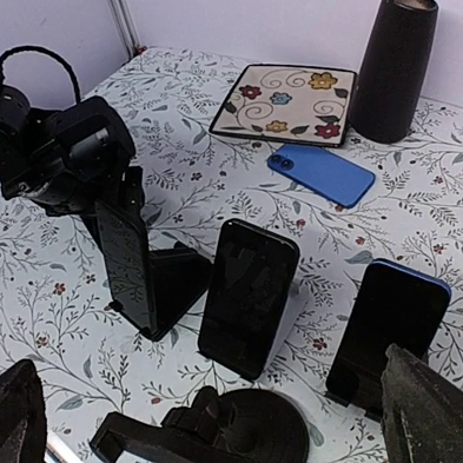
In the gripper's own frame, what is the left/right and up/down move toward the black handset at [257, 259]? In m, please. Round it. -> 0.04 meters right and 0.11 meters down
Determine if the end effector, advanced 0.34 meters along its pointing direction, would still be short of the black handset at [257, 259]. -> no
